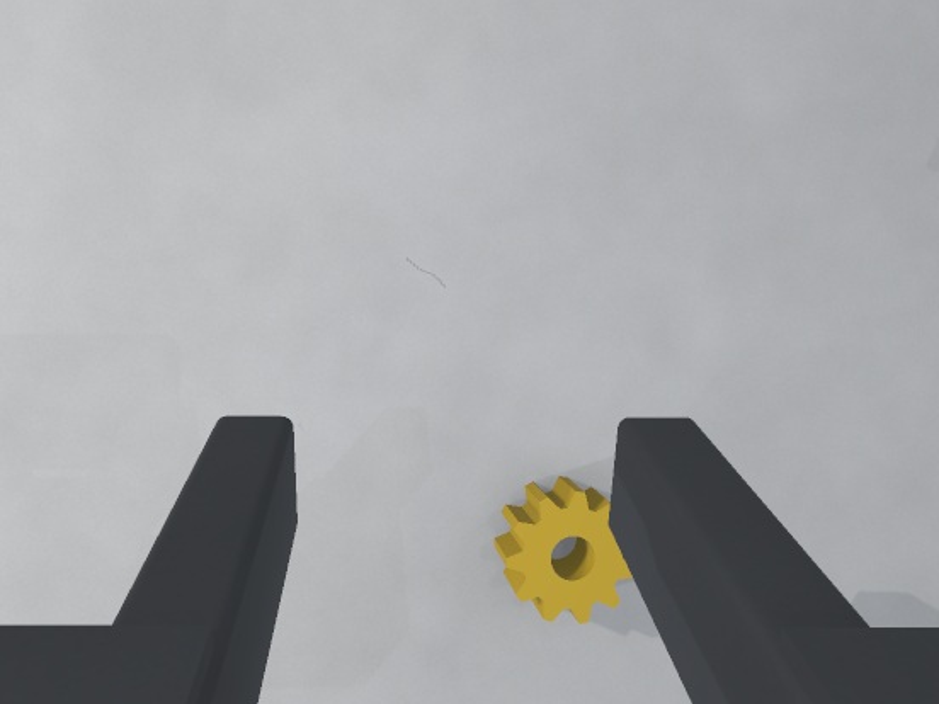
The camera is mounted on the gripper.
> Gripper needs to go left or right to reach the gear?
Right
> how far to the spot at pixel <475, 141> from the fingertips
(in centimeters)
Approximately 12.7 centimeters
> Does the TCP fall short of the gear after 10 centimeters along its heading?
No
